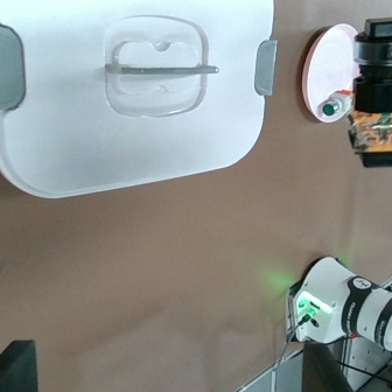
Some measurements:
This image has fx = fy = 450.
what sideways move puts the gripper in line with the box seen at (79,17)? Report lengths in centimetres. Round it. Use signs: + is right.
-9
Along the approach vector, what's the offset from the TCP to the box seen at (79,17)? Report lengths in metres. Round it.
0.24
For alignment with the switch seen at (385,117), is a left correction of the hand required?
Nope
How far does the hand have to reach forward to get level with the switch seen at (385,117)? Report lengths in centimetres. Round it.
18
